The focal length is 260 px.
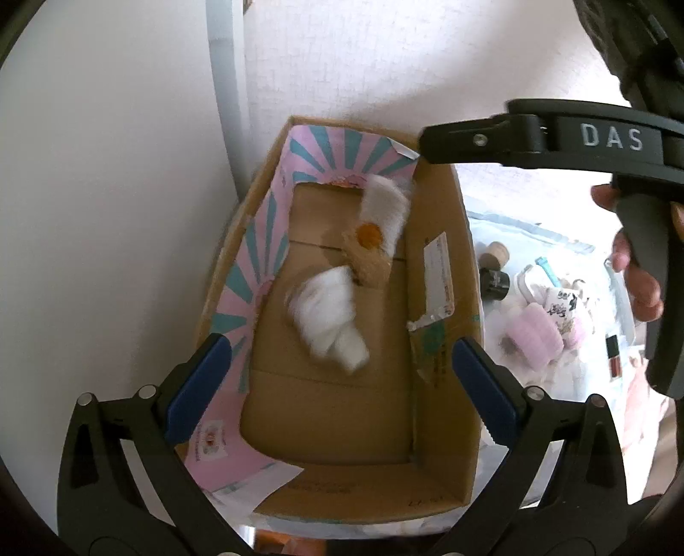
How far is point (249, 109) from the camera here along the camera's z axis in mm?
218

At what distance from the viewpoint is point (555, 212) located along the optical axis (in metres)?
0.28

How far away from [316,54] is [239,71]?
72 mm

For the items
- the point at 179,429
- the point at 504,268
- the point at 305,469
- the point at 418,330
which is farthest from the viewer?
the point at 504,268

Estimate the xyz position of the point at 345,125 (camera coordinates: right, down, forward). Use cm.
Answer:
(0.3, -15.0, 23.1)

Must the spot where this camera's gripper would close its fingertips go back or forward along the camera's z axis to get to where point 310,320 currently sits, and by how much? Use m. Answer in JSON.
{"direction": "forward", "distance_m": 0.086}

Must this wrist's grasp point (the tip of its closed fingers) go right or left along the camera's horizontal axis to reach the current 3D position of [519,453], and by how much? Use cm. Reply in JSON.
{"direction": "right", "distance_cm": 4.3}

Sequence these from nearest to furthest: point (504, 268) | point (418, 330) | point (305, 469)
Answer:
point (305, 469) < point (418, 330) < point (504, 268)

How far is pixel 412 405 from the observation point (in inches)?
8.80

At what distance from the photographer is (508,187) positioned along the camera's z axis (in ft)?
0.88

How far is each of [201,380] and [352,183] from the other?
0.878ft

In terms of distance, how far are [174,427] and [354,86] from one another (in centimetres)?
27.0

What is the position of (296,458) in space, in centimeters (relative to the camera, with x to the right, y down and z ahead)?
(-4.1, 16.3, 19.3)

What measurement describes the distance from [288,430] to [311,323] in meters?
0.10

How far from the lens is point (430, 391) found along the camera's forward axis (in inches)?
7.85

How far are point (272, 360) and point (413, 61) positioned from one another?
0.988 feet

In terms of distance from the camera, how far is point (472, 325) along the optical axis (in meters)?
0.16

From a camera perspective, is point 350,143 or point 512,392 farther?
point 350,143

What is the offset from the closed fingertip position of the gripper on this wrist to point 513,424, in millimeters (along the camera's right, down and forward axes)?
(51, 9, -74)

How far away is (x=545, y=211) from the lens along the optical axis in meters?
0.28

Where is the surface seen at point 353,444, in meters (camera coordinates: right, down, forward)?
(0.010, 0.151, 0.203)

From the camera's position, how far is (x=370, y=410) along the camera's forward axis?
21.8 cm

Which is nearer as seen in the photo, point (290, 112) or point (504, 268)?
point (290, 112)

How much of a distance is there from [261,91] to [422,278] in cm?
24.3

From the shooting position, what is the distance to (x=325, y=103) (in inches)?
8.53

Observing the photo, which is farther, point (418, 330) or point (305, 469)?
point (418, 330)

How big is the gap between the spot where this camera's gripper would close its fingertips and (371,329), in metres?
0.12
